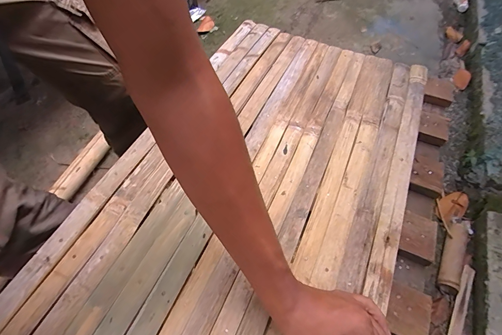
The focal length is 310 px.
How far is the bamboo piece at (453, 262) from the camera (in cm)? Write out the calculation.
Edges: (461, 221), (446, 291)
Real span ≈ 19.5 cm
Span in the image = √((461 − 446)² + (291 − 221)²) = 72 px
Depth = focal length × real span ÷ span in the image = 310 × 19.5 ÷ 72 = 84.0 cm
